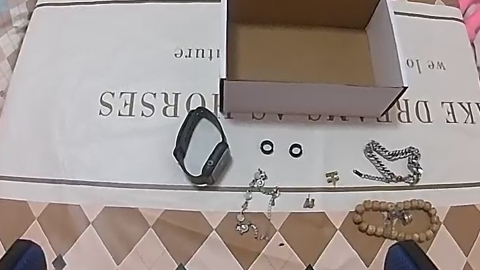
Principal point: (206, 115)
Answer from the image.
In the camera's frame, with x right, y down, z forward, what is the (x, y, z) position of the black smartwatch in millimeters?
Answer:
[5, 33, 375]
